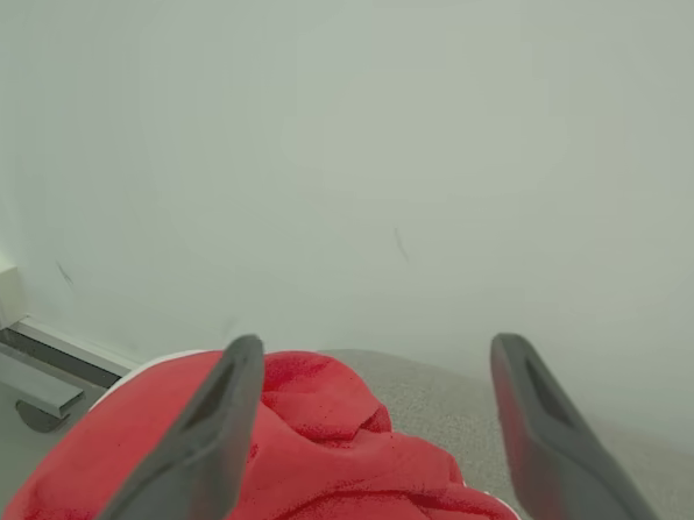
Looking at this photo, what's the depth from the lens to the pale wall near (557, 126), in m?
0.46
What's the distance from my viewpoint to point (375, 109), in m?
0.52
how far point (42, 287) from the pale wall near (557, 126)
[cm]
68
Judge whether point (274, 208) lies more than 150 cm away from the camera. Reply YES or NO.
NO
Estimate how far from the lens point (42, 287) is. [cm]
78
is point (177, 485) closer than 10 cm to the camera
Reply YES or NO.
YES
